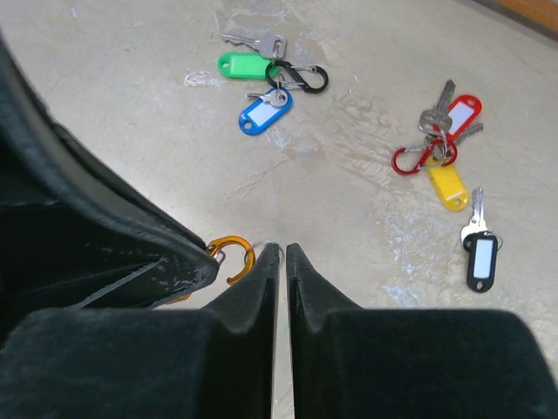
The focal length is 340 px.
Determine if the end effector, advanced 70 mm along its pointing direction, would still be short of the blue tag near (256,118). True or false? True
What's the horizontal offset of the blue tag near (256,118) from the tool tip in this view? Left: 21 mm
Work out how far the gripper fingertips are from the red clip near (452,148). About 191 mm
How far in front of the end effector tip, along its axis, is the green tag near (233,65)? About 183 mm
Would a move to the left bring the gripper in line with the green tag near (233,65)? True or false? True
